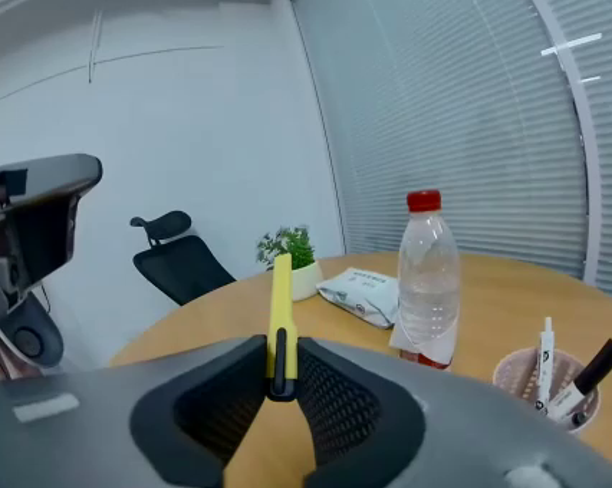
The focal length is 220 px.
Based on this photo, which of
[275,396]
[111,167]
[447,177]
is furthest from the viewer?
[111,167]

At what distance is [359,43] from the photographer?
0.72 m

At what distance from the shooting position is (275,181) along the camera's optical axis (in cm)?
129.9

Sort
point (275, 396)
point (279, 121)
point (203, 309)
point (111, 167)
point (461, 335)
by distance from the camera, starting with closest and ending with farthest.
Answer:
point (275, 396)
point (461, 335)
point (203, 309)
point (111, 167)
point (279, 121)

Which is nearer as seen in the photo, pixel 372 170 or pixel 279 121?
pixel 372 170

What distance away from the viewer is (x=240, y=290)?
25.41 inches

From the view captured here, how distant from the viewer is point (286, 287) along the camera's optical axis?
139 millimetres

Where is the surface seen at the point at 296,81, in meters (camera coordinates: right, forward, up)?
(-0.040, 1.160, 1.020)

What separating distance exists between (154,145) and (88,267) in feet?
2.65

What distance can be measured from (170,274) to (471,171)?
118.0 cm

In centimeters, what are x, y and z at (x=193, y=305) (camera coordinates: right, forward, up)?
(-32.6, 57.2, -18.2)

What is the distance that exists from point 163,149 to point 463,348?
4.694ft

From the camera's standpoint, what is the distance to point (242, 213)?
48.78 inches

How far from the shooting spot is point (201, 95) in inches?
40.94

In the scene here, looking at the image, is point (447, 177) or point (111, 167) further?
point (111, 167)

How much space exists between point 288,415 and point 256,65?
168.2cm

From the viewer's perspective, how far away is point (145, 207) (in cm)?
100.3

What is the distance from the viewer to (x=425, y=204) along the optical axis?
0.602ft

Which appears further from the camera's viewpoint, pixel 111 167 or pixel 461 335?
pixel 111 167

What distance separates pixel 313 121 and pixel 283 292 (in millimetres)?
1254

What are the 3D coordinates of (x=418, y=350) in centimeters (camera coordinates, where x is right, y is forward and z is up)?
(12.1, 20.8, -11.4)

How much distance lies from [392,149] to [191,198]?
1.05 m

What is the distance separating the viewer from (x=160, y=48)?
87.2 centimetres
